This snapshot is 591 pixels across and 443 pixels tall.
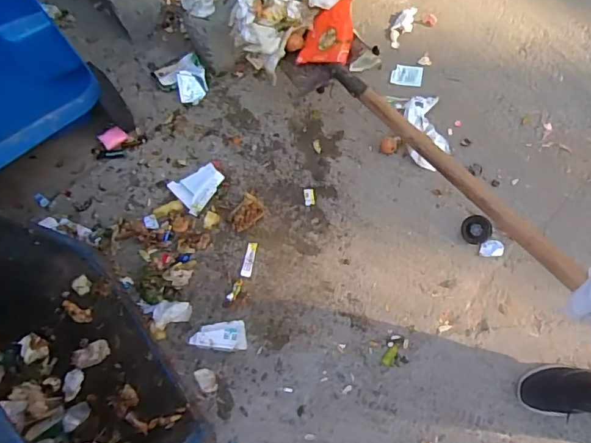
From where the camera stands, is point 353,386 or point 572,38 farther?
point 572,38

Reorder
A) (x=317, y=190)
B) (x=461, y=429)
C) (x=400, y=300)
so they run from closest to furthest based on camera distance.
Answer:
(x=461, y=429) < (x=400, y=300) < (x=317, y=190)

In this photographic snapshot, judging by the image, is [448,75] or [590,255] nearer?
[590,255]

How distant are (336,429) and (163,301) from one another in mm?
513

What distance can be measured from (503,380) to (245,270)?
0.667m

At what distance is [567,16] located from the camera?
4.567 ft

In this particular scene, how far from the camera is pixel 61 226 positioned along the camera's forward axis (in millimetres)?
1329

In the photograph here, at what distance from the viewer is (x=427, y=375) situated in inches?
42.92

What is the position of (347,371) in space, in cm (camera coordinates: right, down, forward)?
(12.3, 35.0, 111.7)

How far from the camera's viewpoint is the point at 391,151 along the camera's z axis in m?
1.302

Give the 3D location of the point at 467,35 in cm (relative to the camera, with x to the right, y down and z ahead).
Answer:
(51.4, -55.8, 141.0)

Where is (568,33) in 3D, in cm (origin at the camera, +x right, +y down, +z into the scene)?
(81.0, -56.0, 137.6)

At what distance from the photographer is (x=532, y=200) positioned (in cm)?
120.5

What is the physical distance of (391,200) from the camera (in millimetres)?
1258

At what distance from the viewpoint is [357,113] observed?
134.3 centimetres

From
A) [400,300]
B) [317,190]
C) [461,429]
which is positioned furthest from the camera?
[317,190]

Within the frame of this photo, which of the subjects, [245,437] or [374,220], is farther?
[374,220]

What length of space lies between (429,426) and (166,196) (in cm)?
87.4

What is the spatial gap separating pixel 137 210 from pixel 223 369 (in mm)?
484

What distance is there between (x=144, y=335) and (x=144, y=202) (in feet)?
1.186

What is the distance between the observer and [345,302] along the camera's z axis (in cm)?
117.9

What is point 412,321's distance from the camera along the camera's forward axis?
3.740 ft

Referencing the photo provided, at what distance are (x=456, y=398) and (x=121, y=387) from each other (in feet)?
2.465
